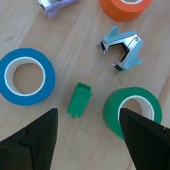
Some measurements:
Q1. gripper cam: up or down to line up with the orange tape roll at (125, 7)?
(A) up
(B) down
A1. A

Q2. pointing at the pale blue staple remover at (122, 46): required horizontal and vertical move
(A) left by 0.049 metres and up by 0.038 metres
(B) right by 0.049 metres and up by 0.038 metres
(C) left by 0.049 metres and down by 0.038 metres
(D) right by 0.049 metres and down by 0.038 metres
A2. B

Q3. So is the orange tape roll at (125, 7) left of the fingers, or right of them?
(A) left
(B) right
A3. B

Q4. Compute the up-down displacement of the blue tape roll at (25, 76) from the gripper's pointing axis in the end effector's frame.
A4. Up by 0.004 metres

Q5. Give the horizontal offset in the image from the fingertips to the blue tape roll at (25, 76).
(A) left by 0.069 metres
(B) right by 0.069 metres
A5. A

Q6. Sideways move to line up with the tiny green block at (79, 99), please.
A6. Left by 0.005 metres

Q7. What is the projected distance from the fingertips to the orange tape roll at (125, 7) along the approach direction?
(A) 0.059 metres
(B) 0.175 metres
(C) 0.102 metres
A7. C

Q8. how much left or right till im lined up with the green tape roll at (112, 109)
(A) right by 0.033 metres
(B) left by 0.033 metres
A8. A

